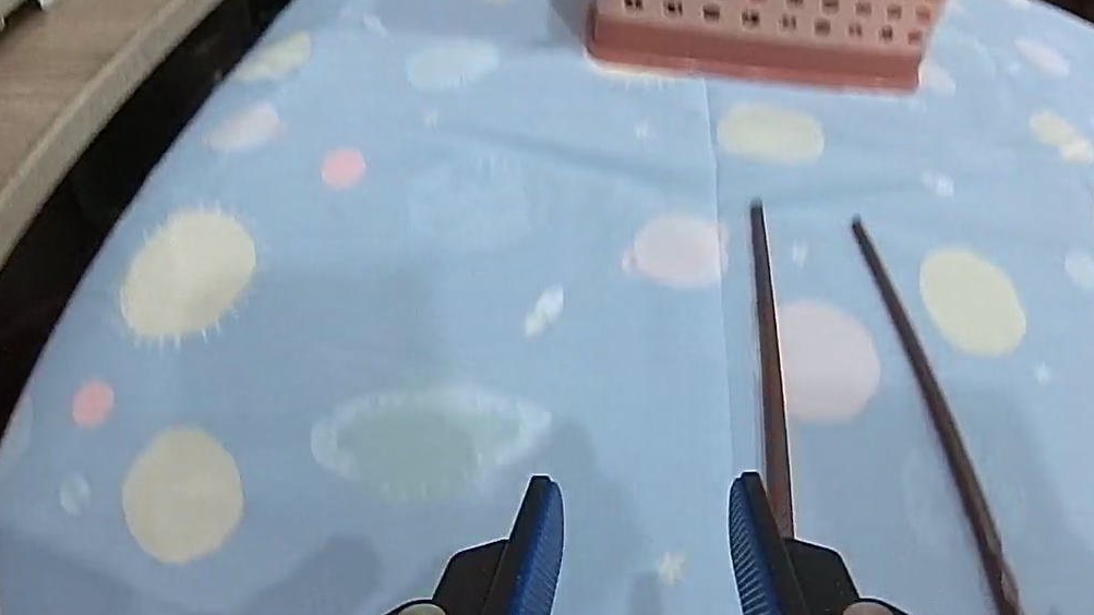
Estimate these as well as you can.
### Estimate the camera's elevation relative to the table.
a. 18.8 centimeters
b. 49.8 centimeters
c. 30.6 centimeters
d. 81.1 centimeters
a. 18.8 centimeters

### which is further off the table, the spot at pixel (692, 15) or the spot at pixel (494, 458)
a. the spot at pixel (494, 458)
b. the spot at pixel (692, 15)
b. the spot at pixel (692, 15)

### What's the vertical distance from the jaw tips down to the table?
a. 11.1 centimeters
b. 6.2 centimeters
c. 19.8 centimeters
b. 6.2 centimeters

